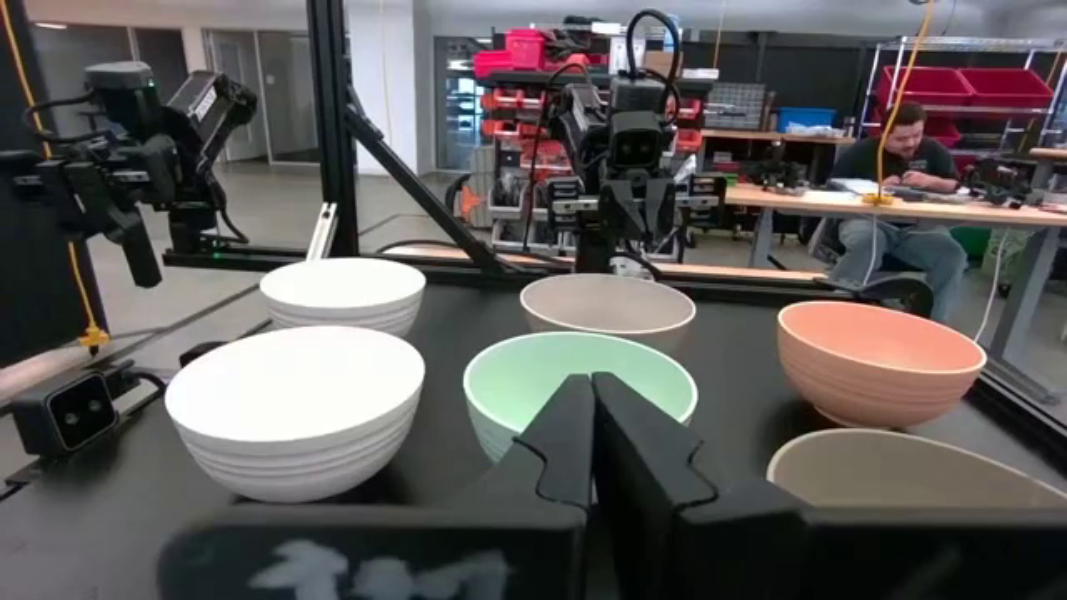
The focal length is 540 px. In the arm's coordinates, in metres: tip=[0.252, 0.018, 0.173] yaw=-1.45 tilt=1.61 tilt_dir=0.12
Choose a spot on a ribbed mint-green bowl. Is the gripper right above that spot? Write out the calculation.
Ribbed mint-green bowl: at (517, 372)
Where the gripper would land: below the picture
Gap right in the picture ≈ -0.020 m
Gap up in the picture ≈ 0.260 m
Picture right, in the arm's axes = (cos(yaw), sin(yaw)) = (cos(-1.45), sin(-1.45)) = (0.121, -0.993)
Picture up, in the arm's axes = (-sin(yaw), cos(yaw)) = (0.993, 0.121)
Move = gap right × picture right + gap up × picture up = -0.020 × (0.121, -0.993) + 0.260 × (0.993, 0.121) = (0.256, 0.051) m
Goal = tip + move = (0.252, 0.018) + (0.256, 0.051) = (0.508, 0.069) m
Length of the move = √(0.256² + 0.051²) = 0.261 m
Lined up (within 0.02 m)? 0.261 ≥ 0.02, so no
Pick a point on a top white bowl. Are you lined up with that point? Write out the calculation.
Top white bowl: at (294, 390)
Where the gripper would land: below the picture
Gap right in the picture ≈ -0.183 m
Gap up in the picture ≈ 0.258 m
Picture right, in the arm's axes = (cos(yaw), sin(yaw)) = (cos(-1.45), sin(-1.45)) = (0.121, -0.993)
Picture up, in the arm's axes = (-sin(yaw), cos(yaw)) = (0.993, 0.121)
Move = gap right × picture right + gap up × picture up = -0.183 × (0.121, -0.993) + 0.258 × (0.993, 0.121) = (0.234, 0.213) m
Goal = tip + move = (0.252, 0.018) + (0.234, 0.213) = (0.486, 0.231) m
Length of the move = √(0.234² + 0.213²) = 0.316 m
Lined up (within 0.02 m)? 0.316 ≥ 0.02, so no
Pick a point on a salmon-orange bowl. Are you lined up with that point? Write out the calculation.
Salmon-orange bowl: at (861, 375)
Where the gripper would land: below the picture
Gap right in the picture ≈ 0.237 m
Gap up in the picture ≈ 0.267 m
Picture right, in the arm's axes = (cos(yaw), sin(yaw)) = (cos(-1.45), sin(-1.45)) = (0.121, -0.993)
Picture up, in the arm's axes = (-sin(yaw), cos(yaw)) = (0.993, 0.121)
Move = gap right × picture right + gap up × picture up = 0.237 × (0.121, -0.993) + 0.267 × (0.993, 0.121) = (0.294, -0.203) m
Goal = tip + move = (0.252, 0.018) + (0.294, -0.203) = (0.546, -0.185) m
Length of the move = √(0.294² + (-0.203)²) = 0.357 m
Lined up (within 0.02 m)? 0.357 ≥ 0.02, so no
